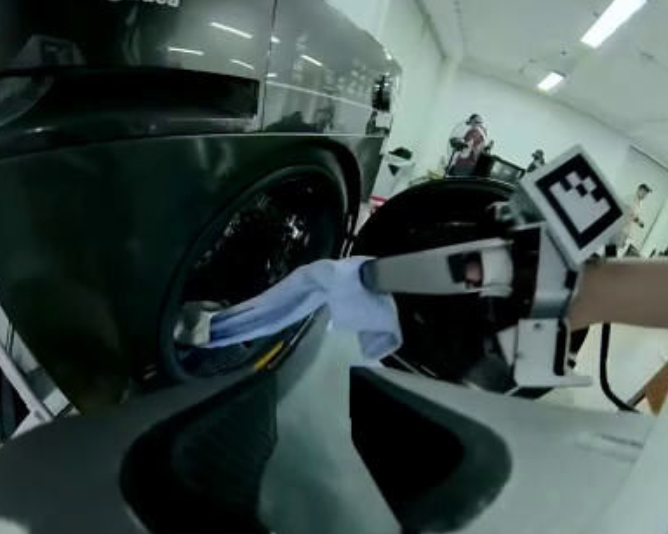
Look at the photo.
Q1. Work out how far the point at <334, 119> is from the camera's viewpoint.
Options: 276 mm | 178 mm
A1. 276 mm

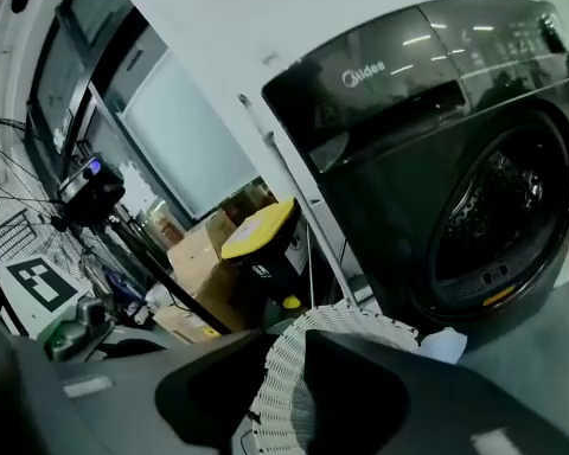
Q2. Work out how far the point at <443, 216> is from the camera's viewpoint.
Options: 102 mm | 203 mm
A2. 203 mm

